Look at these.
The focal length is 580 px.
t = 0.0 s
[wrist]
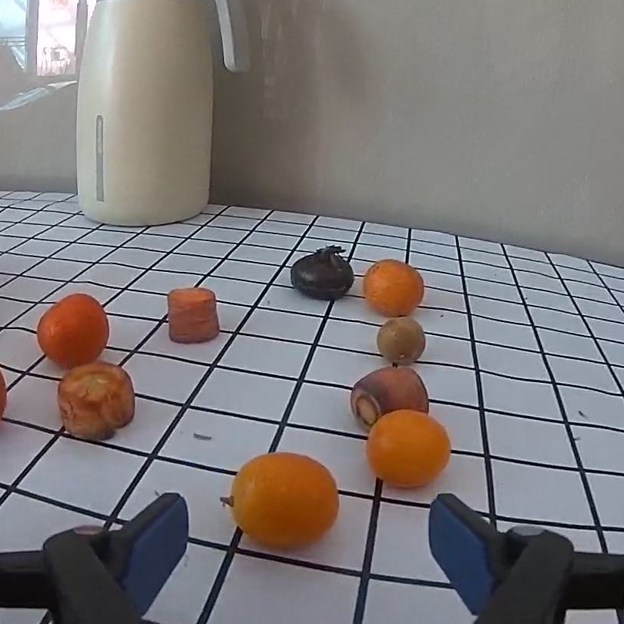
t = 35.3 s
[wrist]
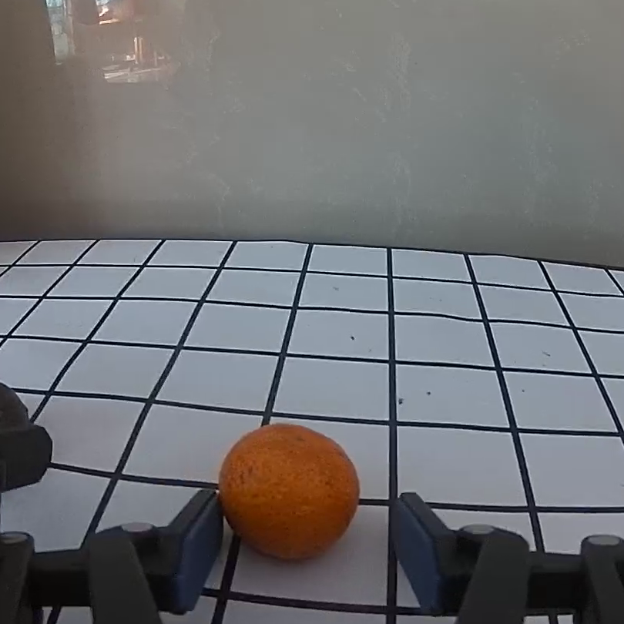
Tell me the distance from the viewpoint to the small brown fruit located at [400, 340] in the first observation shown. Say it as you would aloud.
twelve inches
